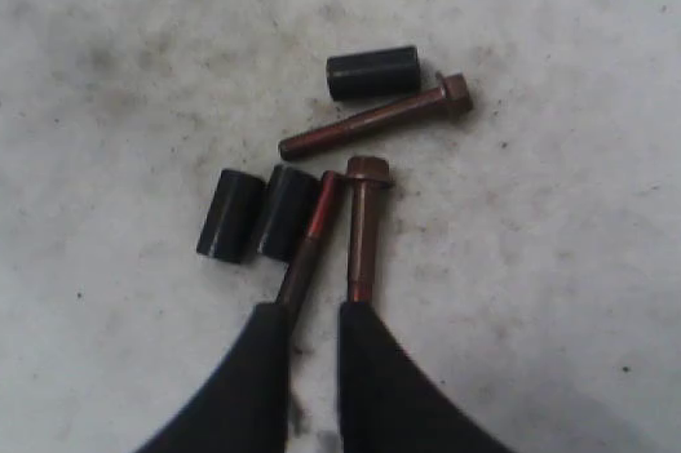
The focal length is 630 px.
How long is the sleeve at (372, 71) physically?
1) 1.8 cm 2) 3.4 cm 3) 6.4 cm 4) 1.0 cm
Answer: 2
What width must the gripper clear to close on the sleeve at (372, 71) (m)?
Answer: 0.017 m
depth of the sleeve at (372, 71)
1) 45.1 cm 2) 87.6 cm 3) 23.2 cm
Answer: 3
